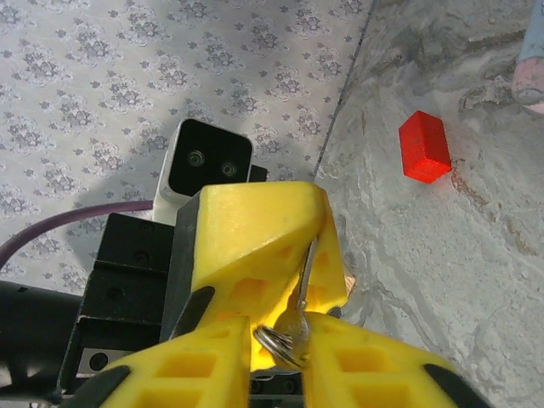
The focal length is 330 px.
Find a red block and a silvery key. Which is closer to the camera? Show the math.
Red block: at (424, 146), depth ≈ 29.2 cm
Silvery key: at (293, 326), depth ≈ 8.8 cm
Comparison: 8.8 < 29.2
Closer to the camera: silvery key
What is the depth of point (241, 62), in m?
0.585
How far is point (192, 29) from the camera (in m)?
0.559
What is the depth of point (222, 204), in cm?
9.5
